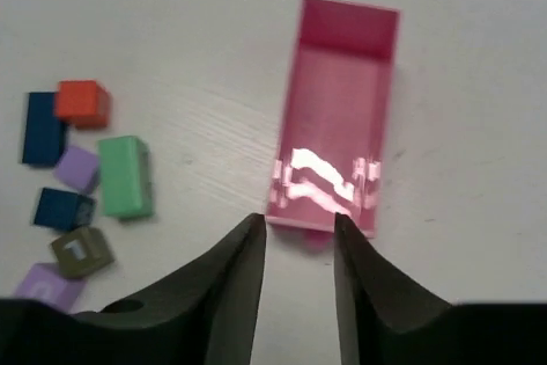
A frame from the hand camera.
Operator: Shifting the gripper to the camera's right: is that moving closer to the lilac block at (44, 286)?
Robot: No
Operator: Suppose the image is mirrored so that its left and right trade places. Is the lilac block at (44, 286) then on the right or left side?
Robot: Right
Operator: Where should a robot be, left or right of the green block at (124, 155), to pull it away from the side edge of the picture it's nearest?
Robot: Right
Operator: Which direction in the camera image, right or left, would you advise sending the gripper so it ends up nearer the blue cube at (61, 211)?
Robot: Left
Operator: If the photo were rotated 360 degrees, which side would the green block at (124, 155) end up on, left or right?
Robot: Left
